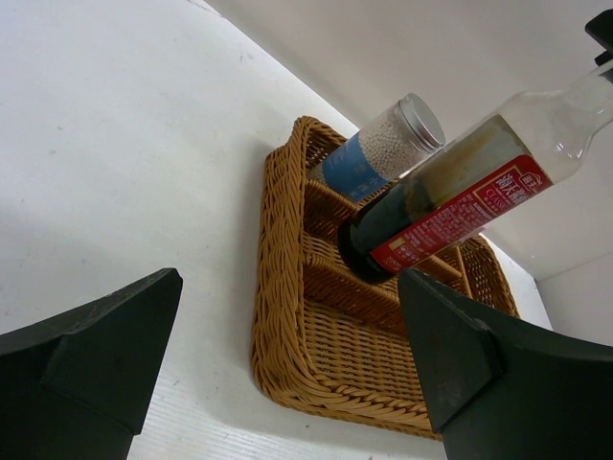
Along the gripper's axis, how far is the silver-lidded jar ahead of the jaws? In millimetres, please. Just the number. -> 194
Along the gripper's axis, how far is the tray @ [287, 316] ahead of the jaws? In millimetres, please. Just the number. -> 35
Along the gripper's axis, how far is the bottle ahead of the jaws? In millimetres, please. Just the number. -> 105
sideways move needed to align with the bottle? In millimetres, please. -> right 120
